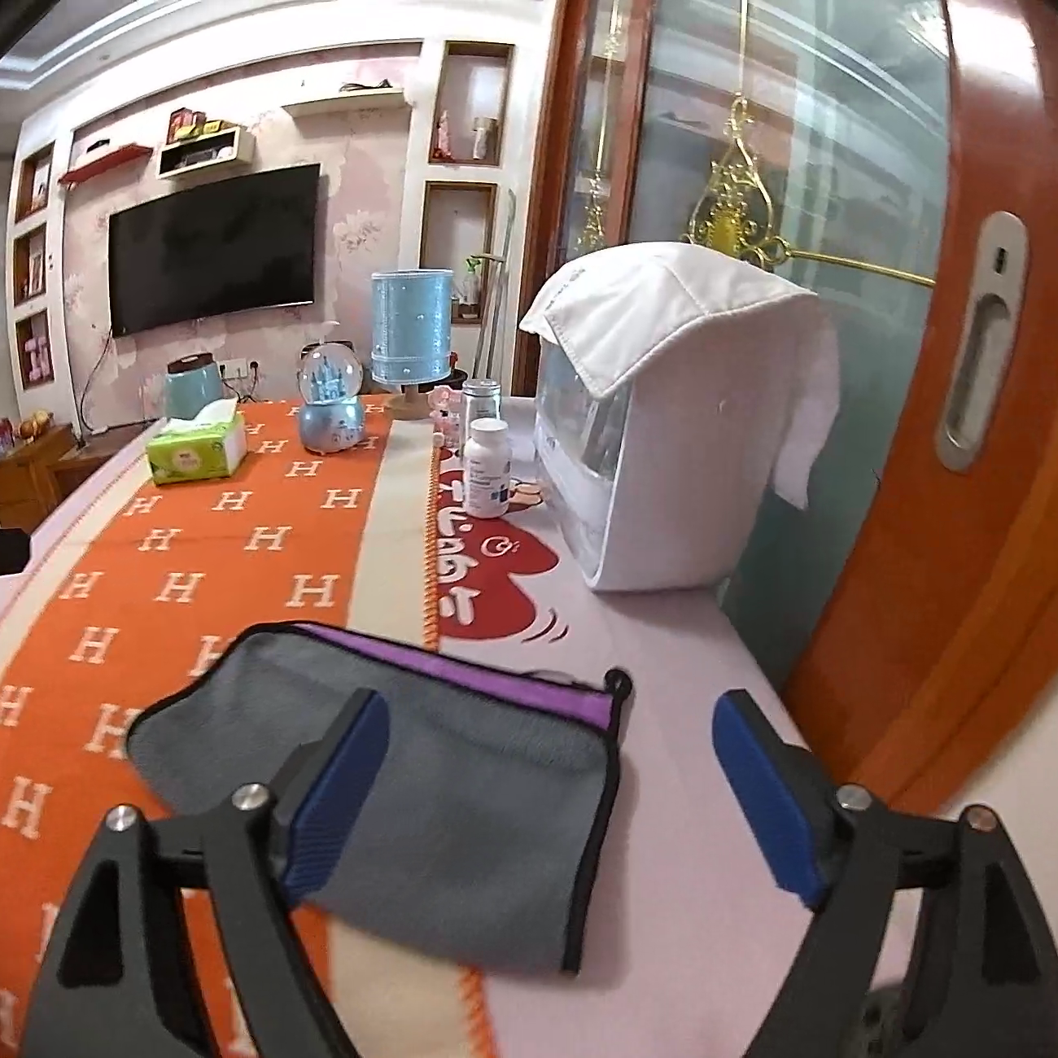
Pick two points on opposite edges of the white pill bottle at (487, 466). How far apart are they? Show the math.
Real size ≈ 10.8 cm
Edge pixels: (487, 417), (487, 518)
Size in the image = 518 - 417 = 101 px
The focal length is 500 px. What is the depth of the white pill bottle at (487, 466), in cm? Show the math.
Distance = focal length × real size / size in the image = 500 × 10.8 / 101 = 53.5 cm
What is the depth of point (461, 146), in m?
1.44
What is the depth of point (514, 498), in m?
0.59
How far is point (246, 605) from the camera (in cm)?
37.7
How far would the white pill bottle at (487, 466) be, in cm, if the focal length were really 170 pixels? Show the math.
Distance = focal length × real size / size in the image = 170 × 10.8 / 101 = 18.2 cm
